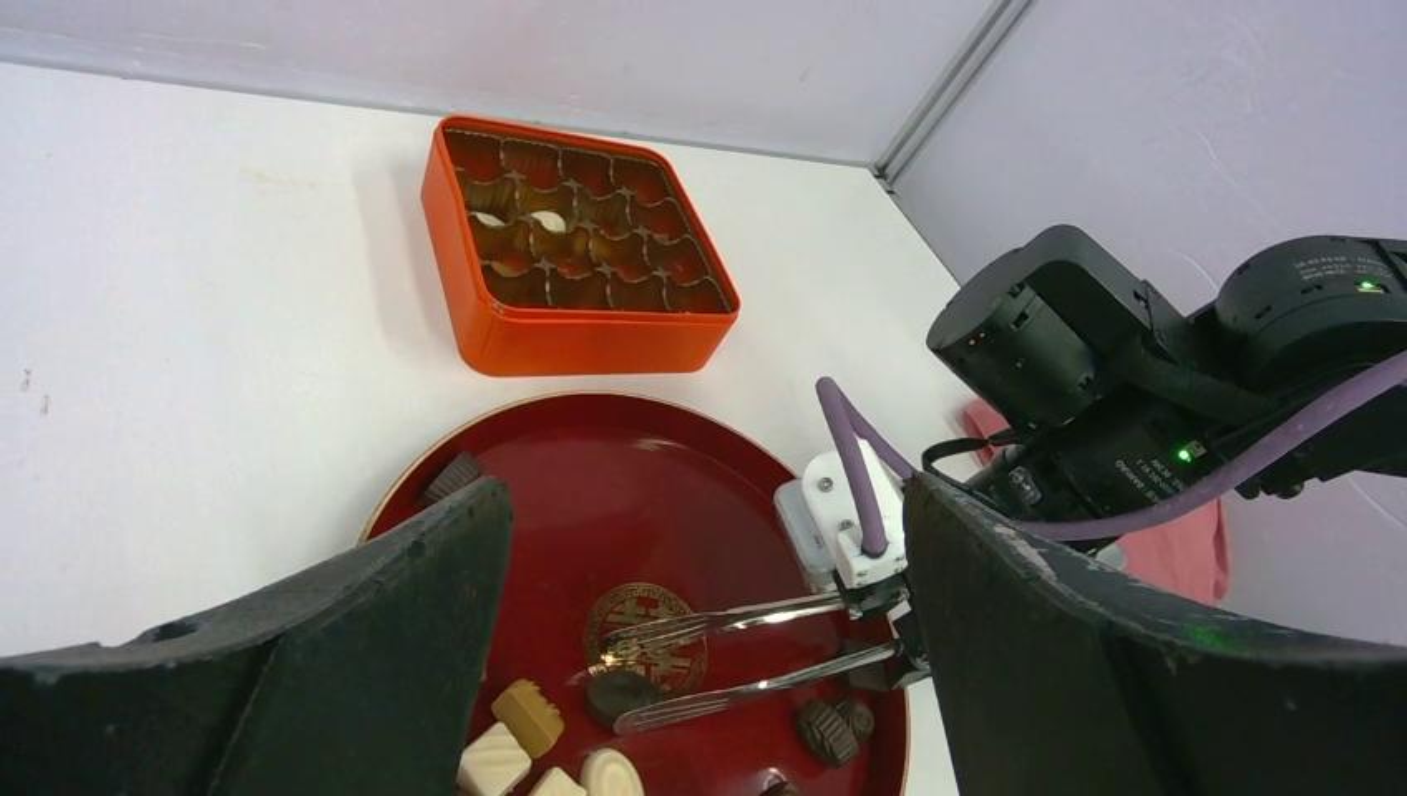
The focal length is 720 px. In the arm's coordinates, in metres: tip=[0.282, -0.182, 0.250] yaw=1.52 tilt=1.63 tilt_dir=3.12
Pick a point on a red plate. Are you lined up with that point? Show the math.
Red plate: at (647, 531)
Going straight down, the gripper lands at: (481, 785)
Offset right in the picture ≈ 0.067 m
Offset up in the picture ≈ 0.143 m
Picture right, in the arm's axes = (cos(yaw), sin(yaw)) = (cos(1.52), sin(1.52)) = (0.051, 0.999)
Picture up, in the arm's axes = (-sin(yaw), cos(yaw)) = (-0.999, 0.051)
Move = offset right · picture right + offset up · picture up = 0.067 · (0.051, 0.999) + 0.143 · (-0.999, 0.051) = (-0.139, 0.074) m
Target = tip + move = (0.282, -0.182) + (-0.139, 0.074) = (0.143, -0.108) m
Distance to move = √((-0.139)² + 0.074²) = 0.157 m
Lined up (within 0.02 m)? 0.157 ≥ 0.02, so no
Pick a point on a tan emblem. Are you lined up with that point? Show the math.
Tan emblem: at (637, 604)
Going straight down, the gripper lands at: (481, 785)
Offset right in the picture ≈ 0.063 m
Offset up in the picture ≈ 0.096 m
Picture right, in the arm's axes = (cos(yaw), sin(yaw)) = (cos(1.52), sin(1.52)) = (0.051, 0.999)
Picture up, in the arm's axes = (-sin(yaw), cos(yaw)) = (-0.999, 0.051)
Move = offset right · picture right + offset up · picture up = 0.063 · (0.051, 0.999) + 0.096 · (-0.999, 0.051) = (-0.093, 0.068) m
Target = tip + move = (0.282, -0.182) + (-0.093, 0.068) = (0.189, -0.114) m
Distance to move = √((-0.093)² + 0.068²) = 0.115 m
Lined up (within 0.02 m)? 0.115 ≥ 0.02, so no
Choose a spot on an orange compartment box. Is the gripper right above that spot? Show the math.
Orange compartment box: at (583, 277)
Going straight down, the gripper lands at: (481, 785)
Offset right in the picture ≈ -0.005 m (as if seen from straight overhead; perspective puts the point's pixel right of the landing spot)
Offset up in the picture ≈ 0.291 m
Picture right, in the arm's axes = (cos(yaw), sin(yaw)) = (cos(1.52), sin(1.52)) = (0.051, 0.999)
Picture up, in the arm's axes = (-sin(yaw), cos(yaw)) = (-0.999, 0.051)
Move = offset right · picture right + offset up · picture up = -0.005 · (0.051, 0.999) + 0.291 · (-0.999, 0.051) = (-0.291, 0.010) m
Target = tip + move = (0.282, -0.182) + (-0.291, 0.010) = (-0.009, -0.172) m
Distance to move = √((-0.291)² + 0.010²) = 0.291 m
Lined up (within 0.02 m)? 0.291 ≥ 0.02, so no
